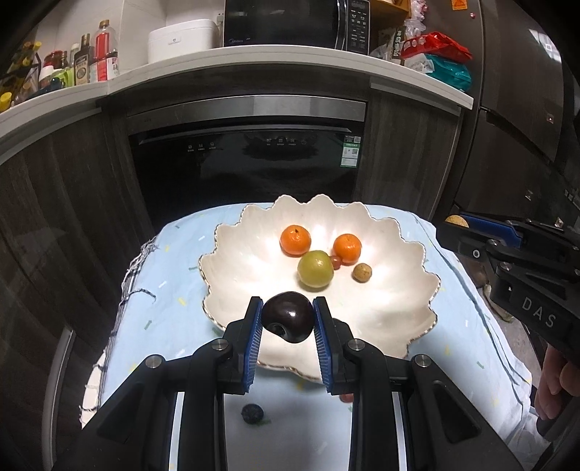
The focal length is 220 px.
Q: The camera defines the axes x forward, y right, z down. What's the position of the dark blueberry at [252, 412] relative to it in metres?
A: (0.164, -0.032, 0.155)
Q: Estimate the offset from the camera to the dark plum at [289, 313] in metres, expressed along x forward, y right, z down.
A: (0.105, 0.001, 0.032)
